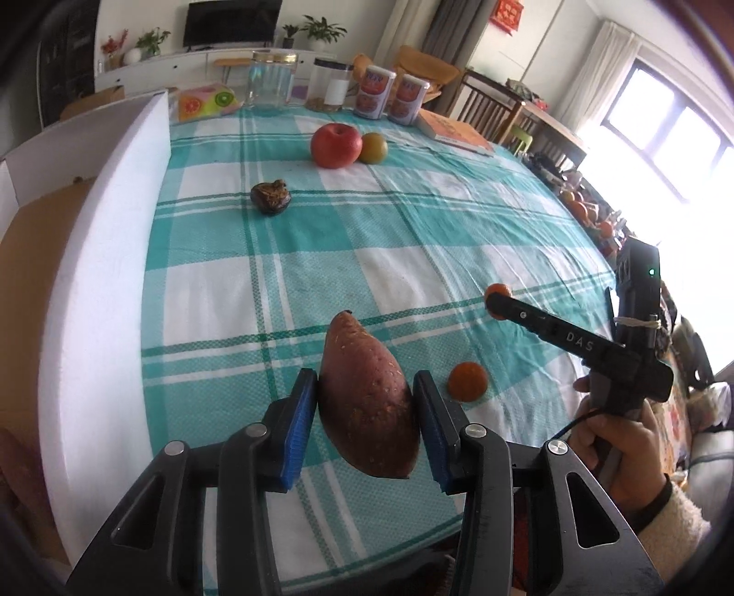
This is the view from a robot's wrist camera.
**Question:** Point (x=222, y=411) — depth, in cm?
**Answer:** Roughly 15.8 cm.

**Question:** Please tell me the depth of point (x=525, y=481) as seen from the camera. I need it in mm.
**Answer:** Roughly 62 mm.

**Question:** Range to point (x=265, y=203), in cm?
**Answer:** Roughly 25.3 cm.

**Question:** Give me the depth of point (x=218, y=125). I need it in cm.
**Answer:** Roughly 35.8 cm.

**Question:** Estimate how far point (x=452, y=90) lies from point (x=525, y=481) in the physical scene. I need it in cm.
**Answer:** Roughly 276.2 cm.

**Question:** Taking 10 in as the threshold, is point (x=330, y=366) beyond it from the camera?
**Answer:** Nope.

